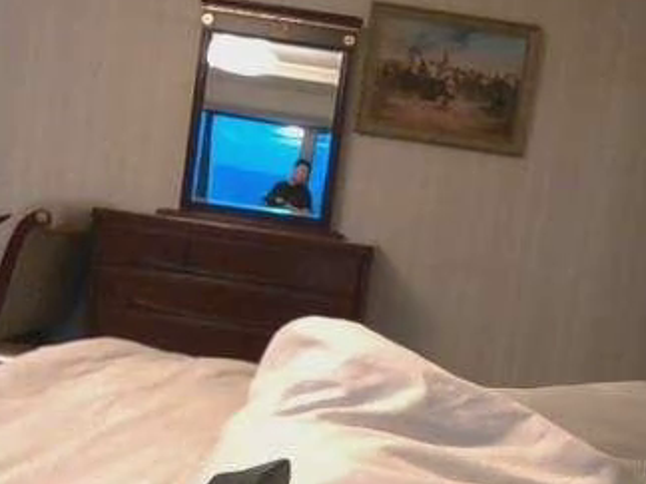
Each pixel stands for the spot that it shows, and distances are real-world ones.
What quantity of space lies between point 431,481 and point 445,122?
3316 mm

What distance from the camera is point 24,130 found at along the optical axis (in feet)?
12.72

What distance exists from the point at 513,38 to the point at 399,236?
3.496 feet

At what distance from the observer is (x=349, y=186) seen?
3742mm

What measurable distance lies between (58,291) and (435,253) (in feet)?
5.45

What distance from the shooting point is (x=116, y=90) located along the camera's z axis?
12.574 feet

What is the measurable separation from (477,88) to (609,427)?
293.6 cm

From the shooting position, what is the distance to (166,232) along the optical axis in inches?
131.32

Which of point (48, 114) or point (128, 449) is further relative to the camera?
point (48, 114)

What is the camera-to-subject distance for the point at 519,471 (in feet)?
1.82

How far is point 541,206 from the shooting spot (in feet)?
12.02

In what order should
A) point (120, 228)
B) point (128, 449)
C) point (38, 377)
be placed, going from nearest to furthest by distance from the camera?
point (128, 449), point (38, 377), point (120, 228)

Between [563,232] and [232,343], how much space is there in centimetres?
162.3

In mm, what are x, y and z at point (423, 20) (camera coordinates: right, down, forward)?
(477, -1026, 3697)

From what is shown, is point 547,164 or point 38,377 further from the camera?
point 547,164

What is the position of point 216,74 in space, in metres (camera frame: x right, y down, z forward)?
(-0.473, -0.763, 3.757)

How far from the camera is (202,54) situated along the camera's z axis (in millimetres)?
3769

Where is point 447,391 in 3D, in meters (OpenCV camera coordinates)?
(0.100, 0.120, 0.618)

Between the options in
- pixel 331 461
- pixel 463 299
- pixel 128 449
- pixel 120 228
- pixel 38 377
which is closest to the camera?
pixel 331 461

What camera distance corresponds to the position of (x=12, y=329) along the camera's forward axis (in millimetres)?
3288

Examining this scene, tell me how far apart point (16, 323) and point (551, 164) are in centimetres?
241.9

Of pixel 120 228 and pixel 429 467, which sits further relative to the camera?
pixel 120 228

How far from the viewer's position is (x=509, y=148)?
3672mm
